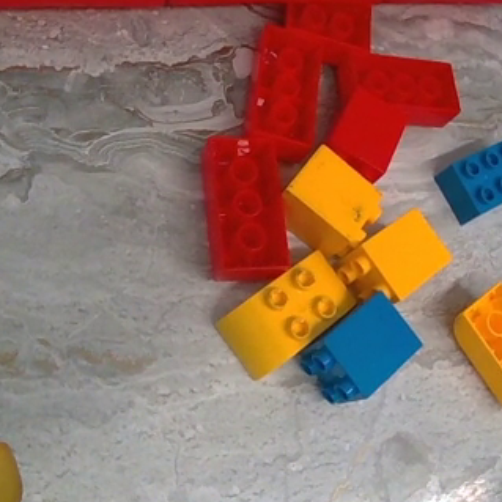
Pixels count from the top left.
Which side of the frame should the arm head for if it wants to avoid the blue lego brick located at (485, 180): right or left?
Options: right | left

left

Compared with the spot now at the image centre, does the blue lego brick located at (485, 180) slip out of the picture later or earlier when the camera turns left?
Options: earlier | later

earlier

Looking from the bottom of the picture upward, is the yellow lego located at (279, 321) seen later than the blue lego brick located at (485, 180)?
Options: no | yes

no

